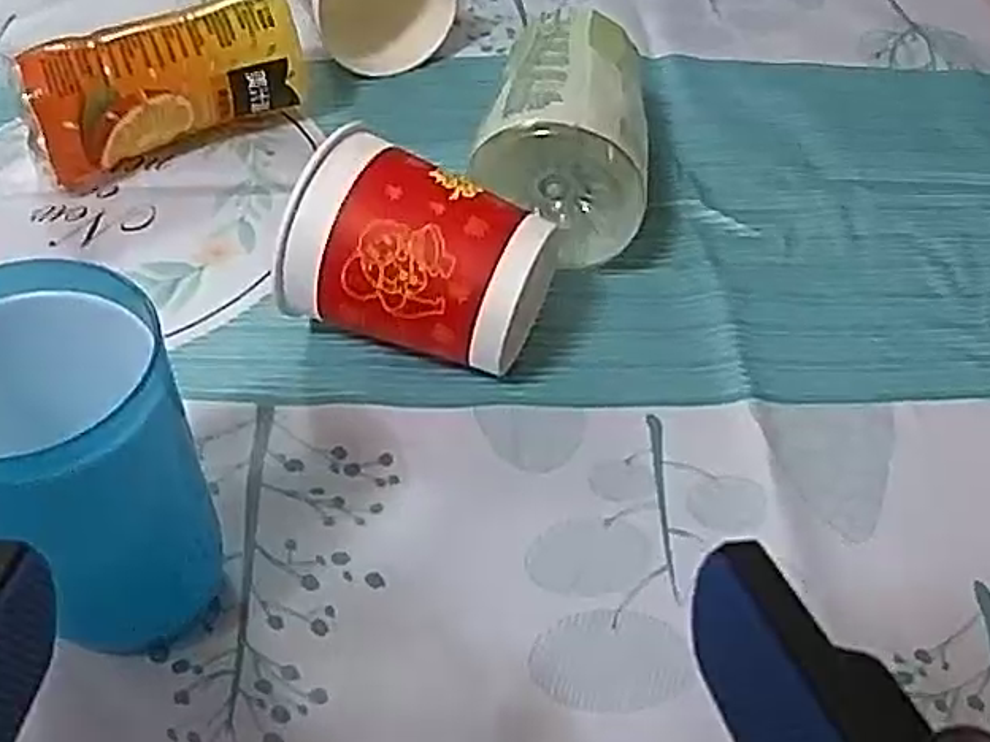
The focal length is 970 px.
- Is the orange juice bottle at <110, 103>'s pixel x-coordinate greater than half the image width?
= no
- If the blue plastic cup at <21, 389> were knocked directly away from the red paper cup at <400, 252>, would it slide toward the left or right edge of the picture?
= left
- Starting your eye at the red paper cup at <400, 252> in the image and moving it to the blue plastic cup at <21, 389>, does your gaze move left or right?
= left
- If you swept your eyes up from the bottom edge of the picture, which of the blue plastic cup at <21, 389> or the red paper cup at <400, 252> would you come to first?
= the blue plastic cup
